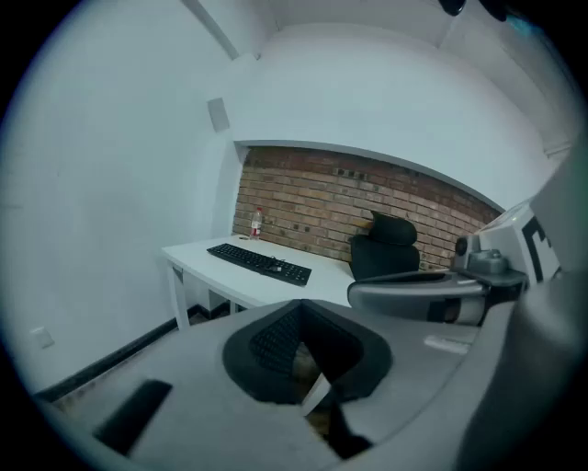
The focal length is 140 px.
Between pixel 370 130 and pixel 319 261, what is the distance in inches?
32.04

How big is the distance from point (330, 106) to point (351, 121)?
172 mm

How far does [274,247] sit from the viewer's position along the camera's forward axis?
33.60 inches

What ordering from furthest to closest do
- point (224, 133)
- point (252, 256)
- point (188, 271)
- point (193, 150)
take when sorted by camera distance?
point (224, 133) → point (193, 150) → point (252, 256) → point (188, 271)

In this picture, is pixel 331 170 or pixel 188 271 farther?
pixel 331 170

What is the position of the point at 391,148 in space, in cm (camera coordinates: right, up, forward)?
(52.4, 47.4, 61.6)

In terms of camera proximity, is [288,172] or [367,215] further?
[288,172]

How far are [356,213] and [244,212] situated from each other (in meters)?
0.79

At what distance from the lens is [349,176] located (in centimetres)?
82.3

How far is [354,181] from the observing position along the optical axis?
32.28 inches

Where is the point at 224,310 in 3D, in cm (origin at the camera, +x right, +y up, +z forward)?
(-68.7, -72.4, 112.3)

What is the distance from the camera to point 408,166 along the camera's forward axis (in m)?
0.67

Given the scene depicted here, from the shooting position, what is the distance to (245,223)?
39.71 inches

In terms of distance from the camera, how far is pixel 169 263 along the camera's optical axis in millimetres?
445

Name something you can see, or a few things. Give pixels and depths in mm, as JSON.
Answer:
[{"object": "keyboard", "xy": [259, 262], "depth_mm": 525}]

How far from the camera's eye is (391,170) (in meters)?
0.76

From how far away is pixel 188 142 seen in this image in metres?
0.63

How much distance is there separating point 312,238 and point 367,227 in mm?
359
